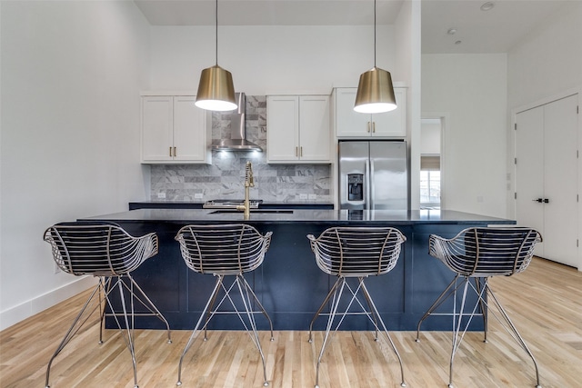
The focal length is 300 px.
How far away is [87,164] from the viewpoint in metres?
3.21

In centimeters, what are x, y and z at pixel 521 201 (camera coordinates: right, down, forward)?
(379, 12, 496)

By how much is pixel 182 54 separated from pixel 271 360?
447 cm

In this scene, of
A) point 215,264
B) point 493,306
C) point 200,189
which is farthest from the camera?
point 200,189

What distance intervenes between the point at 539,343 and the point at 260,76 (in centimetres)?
438

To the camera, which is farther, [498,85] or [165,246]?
[498,85]

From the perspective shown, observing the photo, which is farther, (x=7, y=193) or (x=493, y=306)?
(x=493, y=306)

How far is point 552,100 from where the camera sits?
4352mm

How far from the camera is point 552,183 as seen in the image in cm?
441

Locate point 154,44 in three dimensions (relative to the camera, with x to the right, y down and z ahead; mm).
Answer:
(-2102, -2290, 4633)

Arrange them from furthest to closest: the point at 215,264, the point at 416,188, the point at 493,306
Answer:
the point at 416,188 > the point at 493,306 > the point at 215,264

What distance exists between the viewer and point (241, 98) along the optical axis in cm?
434

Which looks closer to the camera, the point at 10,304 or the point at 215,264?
the point at 215,264

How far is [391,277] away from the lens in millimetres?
2260

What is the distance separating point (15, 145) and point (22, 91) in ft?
1.52

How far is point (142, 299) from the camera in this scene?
7.55 ft

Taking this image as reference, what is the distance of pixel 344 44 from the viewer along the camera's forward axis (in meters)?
4.57

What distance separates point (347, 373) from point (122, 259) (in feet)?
4.94

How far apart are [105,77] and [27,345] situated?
111 inches

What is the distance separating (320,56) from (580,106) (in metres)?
3.52

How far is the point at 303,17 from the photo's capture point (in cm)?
436

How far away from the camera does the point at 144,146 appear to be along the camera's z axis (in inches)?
168

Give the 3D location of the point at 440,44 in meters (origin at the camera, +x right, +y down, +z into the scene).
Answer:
(2.41, -2.40, 4.86)
